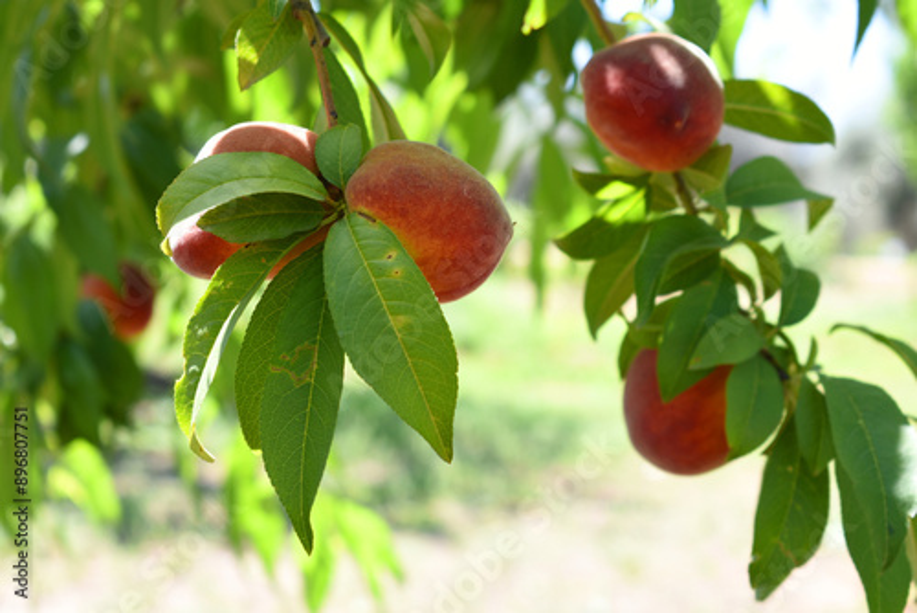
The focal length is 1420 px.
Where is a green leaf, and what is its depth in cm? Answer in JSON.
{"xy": [301, 390], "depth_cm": 52.3}
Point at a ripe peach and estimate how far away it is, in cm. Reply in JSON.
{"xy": [433, 213], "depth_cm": 53.1}
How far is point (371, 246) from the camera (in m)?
0.509
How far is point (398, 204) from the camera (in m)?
0.529
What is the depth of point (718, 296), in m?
0.684
